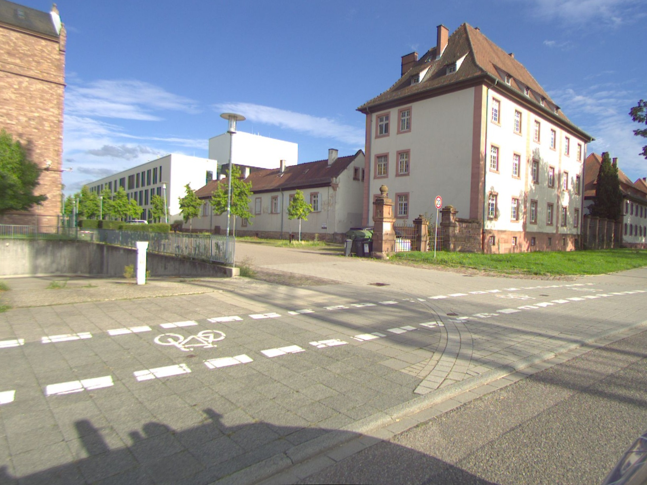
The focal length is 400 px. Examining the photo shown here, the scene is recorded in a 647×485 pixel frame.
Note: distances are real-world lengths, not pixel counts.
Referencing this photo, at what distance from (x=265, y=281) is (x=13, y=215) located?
3520 centimetres

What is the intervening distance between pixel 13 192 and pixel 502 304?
32883 millimetres

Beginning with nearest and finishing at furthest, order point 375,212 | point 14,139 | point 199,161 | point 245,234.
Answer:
1. point 375,212
2. point 14,139
3. point 245,234
4. point 199,161

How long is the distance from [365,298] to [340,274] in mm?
4331

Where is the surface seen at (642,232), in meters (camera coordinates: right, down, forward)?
(48.69, -1.49, 60.48)

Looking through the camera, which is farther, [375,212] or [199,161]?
[199,161]

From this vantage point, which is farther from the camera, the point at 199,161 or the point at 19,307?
the point at 199,161

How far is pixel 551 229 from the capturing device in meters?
35.7

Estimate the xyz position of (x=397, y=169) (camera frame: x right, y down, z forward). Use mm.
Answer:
(5992, -5688, 32242)

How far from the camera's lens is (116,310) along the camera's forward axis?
6.50m

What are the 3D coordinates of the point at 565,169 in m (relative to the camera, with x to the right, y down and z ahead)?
(22.96, -6.60, 37.60)

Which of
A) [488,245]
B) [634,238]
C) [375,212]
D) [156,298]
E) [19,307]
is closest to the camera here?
[19,307]

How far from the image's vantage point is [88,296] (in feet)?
24.4

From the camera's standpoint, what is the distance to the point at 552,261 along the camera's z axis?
62.3 feet

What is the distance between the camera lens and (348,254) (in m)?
21.8

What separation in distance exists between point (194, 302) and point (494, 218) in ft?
84.1

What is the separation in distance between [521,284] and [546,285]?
674 mm

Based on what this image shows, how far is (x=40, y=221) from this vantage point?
36.3m

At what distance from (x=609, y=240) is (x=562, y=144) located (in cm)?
1937

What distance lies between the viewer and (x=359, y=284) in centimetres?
1070

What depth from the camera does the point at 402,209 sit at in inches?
1293

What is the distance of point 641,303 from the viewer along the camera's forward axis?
336 inches
